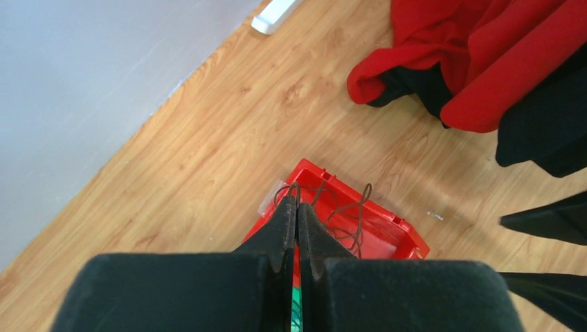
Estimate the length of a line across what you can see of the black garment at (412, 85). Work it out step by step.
Real size ~ 9.0 cm
Edges: (381, 80), (450, 93)
Apparent size = sqrt((450 - 381)**2 + (93 - 80)**2) = 70 px
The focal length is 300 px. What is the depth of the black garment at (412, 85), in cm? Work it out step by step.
Distance = focal length * real size / apparent size = 300 * 9.0 / 70 = 38.6 cm
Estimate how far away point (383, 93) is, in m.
0.40
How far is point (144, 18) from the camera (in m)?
0.35
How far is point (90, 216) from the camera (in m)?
0.43
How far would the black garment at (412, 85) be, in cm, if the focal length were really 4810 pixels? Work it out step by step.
Distance = focal length * real size / apparent size = 4810 * 9.0 / 70 = 618.4 cm
